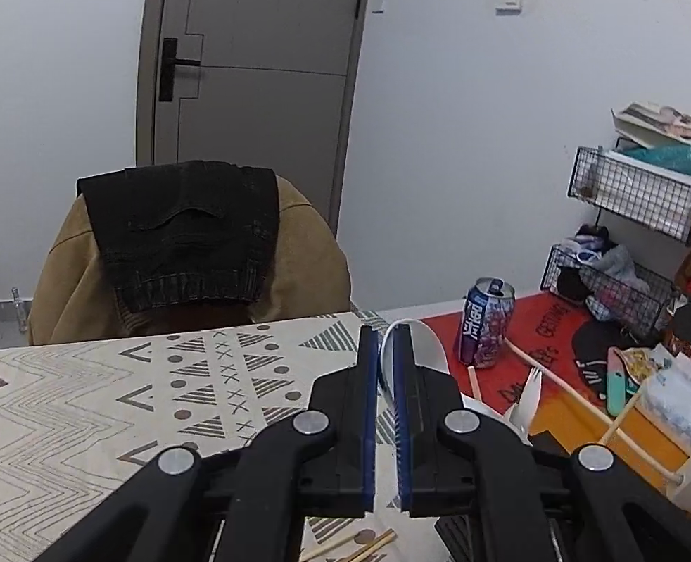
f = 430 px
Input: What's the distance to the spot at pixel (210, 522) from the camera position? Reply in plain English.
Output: The spot at pixel (210, 522) appears at a camera distance of 0.064 meters.
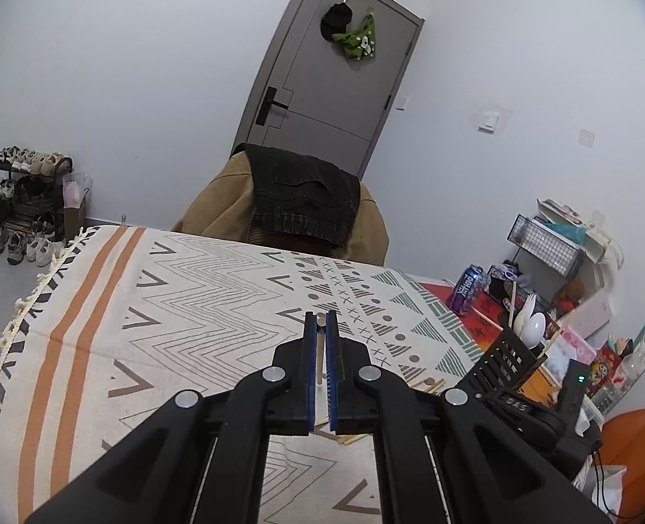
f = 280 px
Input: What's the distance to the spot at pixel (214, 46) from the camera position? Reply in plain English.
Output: The spot at pixel (214, 46) appears at a camera distance of 1.100 meters.
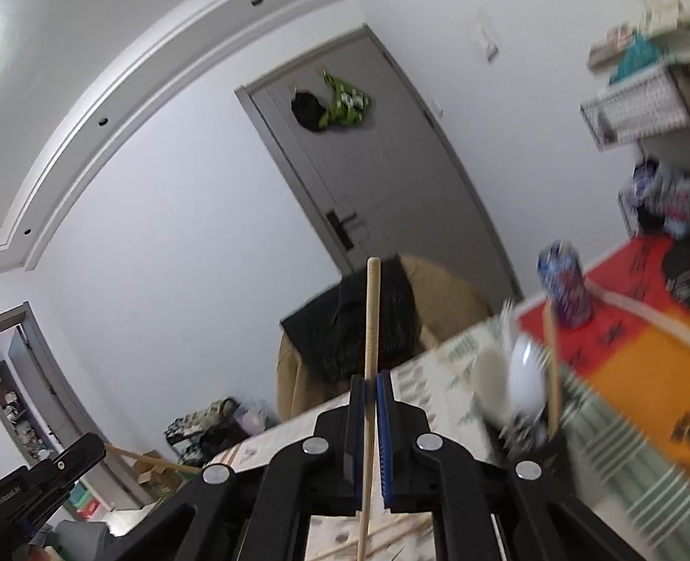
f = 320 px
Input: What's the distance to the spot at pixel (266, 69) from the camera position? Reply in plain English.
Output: The spot at pixel (266, 69) appears at a camera distance of 1.583 meters.
